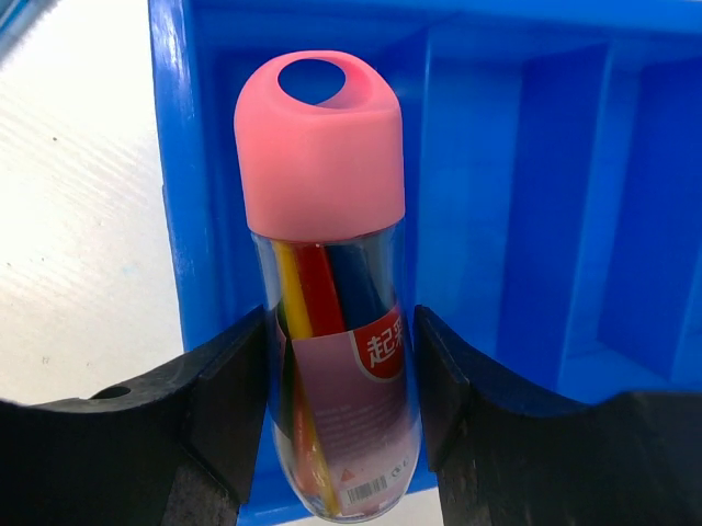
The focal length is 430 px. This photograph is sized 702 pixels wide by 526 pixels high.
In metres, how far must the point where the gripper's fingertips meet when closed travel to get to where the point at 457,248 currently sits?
0.121

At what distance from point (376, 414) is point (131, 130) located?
0.166 metres

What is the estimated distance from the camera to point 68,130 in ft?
0.611

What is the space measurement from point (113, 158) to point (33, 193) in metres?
0.037

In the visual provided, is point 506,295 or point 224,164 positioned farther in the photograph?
point 506,295

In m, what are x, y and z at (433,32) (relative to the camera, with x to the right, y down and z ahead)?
(0.027, -0.083, 0.156)

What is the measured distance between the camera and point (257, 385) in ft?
0.382

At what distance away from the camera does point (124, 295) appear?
0.212 m

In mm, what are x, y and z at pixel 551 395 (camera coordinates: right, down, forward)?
(33, 24, 75)

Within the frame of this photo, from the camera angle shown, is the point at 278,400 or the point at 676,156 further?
the point at 676,156

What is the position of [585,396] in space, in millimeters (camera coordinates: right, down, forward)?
(123, 75, 235)

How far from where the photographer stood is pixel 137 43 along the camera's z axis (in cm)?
18.4

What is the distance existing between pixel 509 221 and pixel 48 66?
0.237 meters

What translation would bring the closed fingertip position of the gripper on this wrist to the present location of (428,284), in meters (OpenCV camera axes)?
(0.045, -0.005, 0.103)

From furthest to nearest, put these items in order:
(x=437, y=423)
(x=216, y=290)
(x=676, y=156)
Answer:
(x=676, y=156) → (x=216, y=290) → (x=437, y=423)

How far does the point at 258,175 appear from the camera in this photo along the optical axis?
0.338 feet

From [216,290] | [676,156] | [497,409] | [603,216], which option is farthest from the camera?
[603,216]

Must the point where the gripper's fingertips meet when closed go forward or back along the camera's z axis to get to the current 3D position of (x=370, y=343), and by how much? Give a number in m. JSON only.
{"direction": "back", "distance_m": 0.035}

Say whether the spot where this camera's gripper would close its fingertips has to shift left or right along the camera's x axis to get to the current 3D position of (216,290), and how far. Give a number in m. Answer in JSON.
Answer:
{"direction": "left", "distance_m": 0.043}

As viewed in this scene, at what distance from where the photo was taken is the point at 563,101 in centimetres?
20.4

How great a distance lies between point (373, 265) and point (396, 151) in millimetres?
30

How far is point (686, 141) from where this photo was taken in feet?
0.748

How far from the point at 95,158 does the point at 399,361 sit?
0.541 ft

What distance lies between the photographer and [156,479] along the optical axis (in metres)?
0.063

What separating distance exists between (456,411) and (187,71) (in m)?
0.113

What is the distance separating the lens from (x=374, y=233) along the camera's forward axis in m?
0.109
